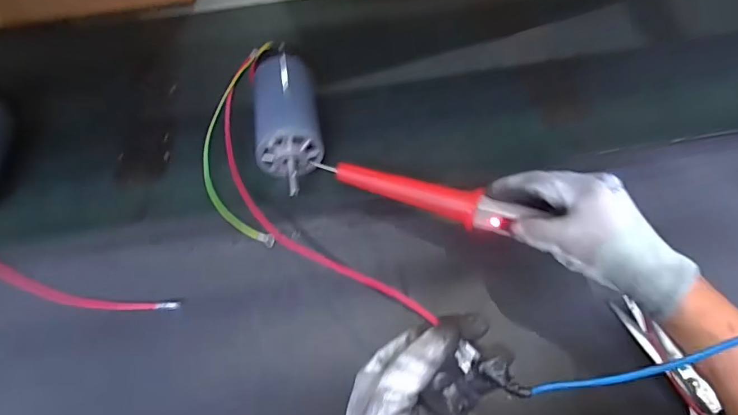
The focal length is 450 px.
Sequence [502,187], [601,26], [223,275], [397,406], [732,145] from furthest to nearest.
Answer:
[601,26] → [732,145] → [223,275] → [502,187] → [397,406]

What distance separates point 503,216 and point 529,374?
0.140 meters

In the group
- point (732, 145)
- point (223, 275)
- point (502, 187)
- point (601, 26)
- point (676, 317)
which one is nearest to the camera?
point (676, 317)

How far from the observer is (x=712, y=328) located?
0.312 metres

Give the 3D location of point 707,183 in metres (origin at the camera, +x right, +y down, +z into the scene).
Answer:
(0.361, -0.027, 0.497)

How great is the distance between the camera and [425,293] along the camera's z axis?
450 mm

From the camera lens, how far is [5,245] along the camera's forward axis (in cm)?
46.2

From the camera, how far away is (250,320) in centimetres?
44.0

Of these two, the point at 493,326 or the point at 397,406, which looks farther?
the point at 493,326

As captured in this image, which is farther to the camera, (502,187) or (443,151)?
(443,151)

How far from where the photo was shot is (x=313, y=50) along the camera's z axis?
64.8 cm

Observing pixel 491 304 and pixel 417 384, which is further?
pixel 491 304

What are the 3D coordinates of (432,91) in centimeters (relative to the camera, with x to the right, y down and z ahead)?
(8.3, -15.2, 58.9)

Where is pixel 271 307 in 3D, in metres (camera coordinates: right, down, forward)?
(-0.097, 0.099, 0.447)

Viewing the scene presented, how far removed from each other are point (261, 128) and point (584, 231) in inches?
13.32

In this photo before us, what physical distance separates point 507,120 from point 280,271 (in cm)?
33.6

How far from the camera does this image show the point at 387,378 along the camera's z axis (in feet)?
0.971

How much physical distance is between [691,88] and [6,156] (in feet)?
2.802

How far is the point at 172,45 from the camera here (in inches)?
25.31

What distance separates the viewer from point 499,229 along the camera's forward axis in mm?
416

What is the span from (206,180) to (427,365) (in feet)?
1.118

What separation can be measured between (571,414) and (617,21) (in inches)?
22.82

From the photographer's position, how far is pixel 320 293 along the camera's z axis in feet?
1.472
